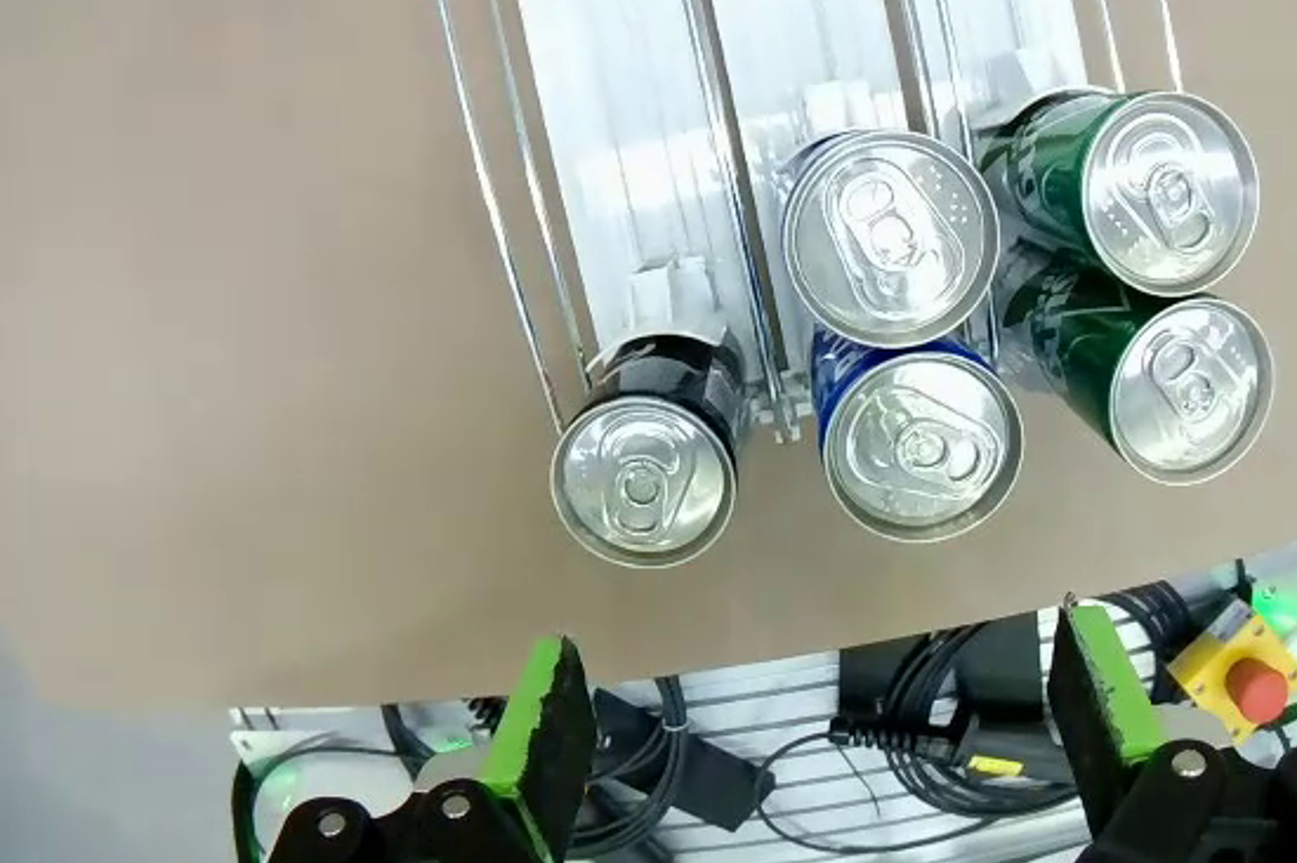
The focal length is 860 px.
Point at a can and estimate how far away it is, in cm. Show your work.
Pixel: (920, 427)
Edge pixels: (819, 435), (1022, 435)
Size in pixels = 1022 − 819 = 203 px
Physical size ≈ 5.2 cm
Depth = focal length × physical size / size in pixels = 860 × 5.2 / 203 = 22.0 cm
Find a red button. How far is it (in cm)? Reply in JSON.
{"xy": [1260, 692], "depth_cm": 45.6}
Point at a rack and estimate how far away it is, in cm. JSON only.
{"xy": [725, 3], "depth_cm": 30.1}
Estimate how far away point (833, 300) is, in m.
0.20
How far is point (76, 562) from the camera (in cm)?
39.6
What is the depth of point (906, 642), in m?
0.55
